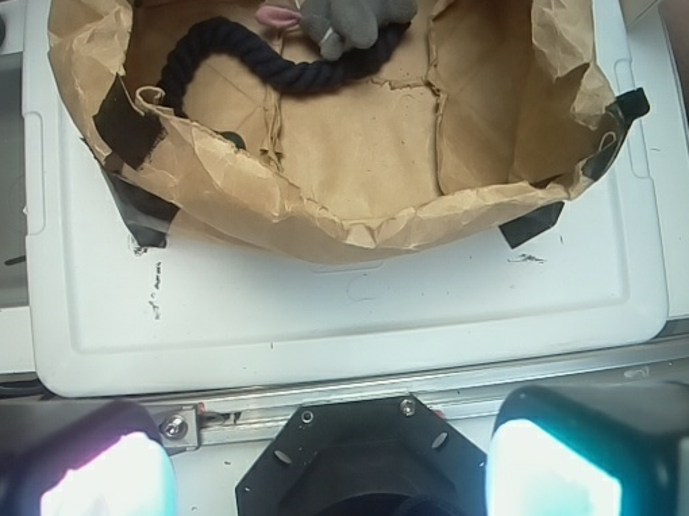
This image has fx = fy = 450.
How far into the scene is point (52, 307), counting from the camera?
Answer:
approximately 26.6 cm
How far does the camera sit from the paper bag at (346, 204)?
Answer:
approximately 28.3 cm
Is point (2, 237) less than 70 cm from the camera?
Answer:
yes
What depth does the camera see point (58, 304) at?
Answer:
approximately 26.6 cm
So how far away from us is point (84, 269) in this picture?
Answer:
approximately 27.1 cm
